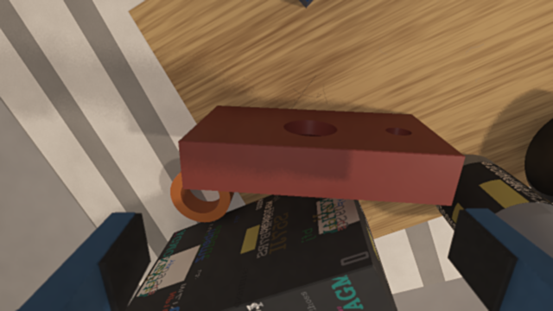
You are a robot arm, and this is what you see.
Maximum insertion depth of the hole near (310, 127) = 1.0 cm
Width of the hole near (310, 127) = 3.3 cm
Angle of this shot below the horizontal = 67 degrees
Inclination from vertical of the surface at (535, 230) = 31 degrees
